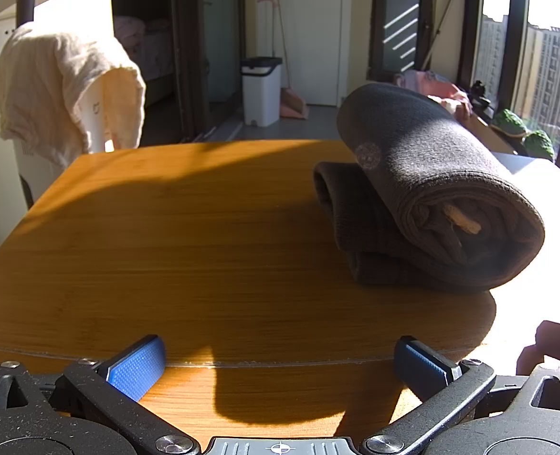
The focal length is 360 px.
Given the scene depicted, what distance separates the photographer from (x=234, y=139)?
186.5 cm

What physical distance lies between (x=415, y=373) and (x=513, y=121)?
1784 millimetres

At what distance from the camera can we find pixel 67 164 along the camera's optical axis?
1.251 feet

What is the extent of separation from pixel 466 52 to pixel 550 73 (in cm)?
99.2

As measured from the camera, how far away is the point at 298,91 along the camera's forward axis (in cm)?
236.0

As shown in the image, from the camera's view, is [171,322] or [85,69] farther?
[85,69]

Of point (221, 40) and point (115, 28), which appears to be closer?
point (115, 28)

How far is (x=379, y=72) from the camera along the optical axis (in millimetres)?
2292

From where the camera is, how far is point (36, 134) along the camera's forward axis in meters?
0.34

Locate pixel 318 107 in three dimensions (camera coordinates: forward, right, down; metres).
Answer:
(2.386, 0.267, -0.840)

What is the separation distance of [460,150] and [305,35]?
7.749 feet

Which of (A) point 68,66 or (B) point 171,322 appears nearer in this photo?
(B) point 171,322

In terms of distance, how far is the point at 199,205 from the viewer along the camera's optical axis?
26.7cm

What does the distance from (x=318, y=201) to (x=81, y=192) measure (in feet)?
0.70

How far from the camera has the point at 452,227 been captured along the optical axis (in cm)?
17.8

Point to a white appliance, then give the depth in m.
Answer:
[35,168], 0.395 m

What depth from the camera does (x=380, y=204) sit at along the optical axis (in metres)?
0.19

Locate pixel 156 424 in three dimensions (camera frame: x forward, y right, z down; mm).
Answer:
(64, -26, 41)
